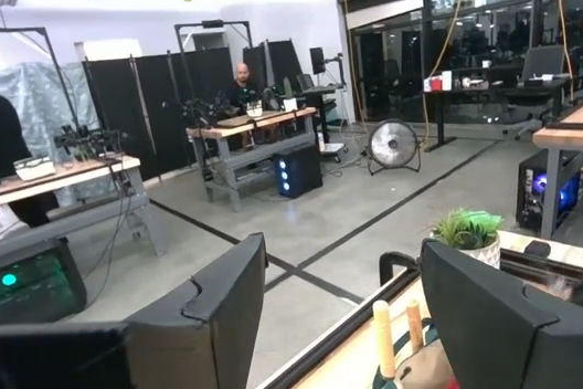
<question>What is the current distance between the fingertips and the green bag handle located at <401, 342>? Report lengths in cm. No need to be exact. Tell me briefly.</question>
<answer>It's 43 cm.</answer>
<question>Is the wooden handle located at <413, 306> positioned to the left or right of the gripper in this frame? Tell me briefly.</question>
<answer>The answer is right.</answer>
<question>how much further does the gripper need to advance to be level with the wooden handle located at <413, 306>
Report lengths in cm. No need to be exact. Tell me briefly.</question>
<answer>28 cm ahead.</answer>
